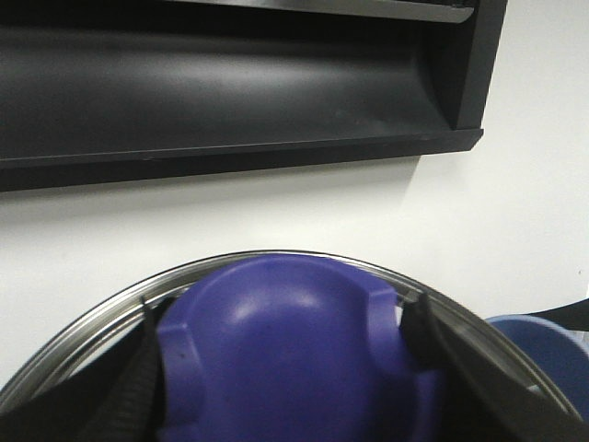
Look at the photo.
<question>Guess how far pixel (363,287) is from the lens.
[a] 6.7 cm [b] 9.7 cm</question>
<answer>[b] 9.7 cm</answer>
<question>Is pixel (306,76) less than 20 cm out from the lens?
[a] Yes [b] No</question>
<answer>[b] No</answer>
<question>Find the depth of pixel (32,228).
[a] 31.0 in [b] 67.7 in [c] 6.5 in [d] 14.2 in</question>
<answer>[d] 14.2 in</answer>
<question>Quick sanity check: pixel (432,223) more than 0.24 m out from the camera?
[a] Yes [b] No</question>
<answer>[a] Yes</answer>
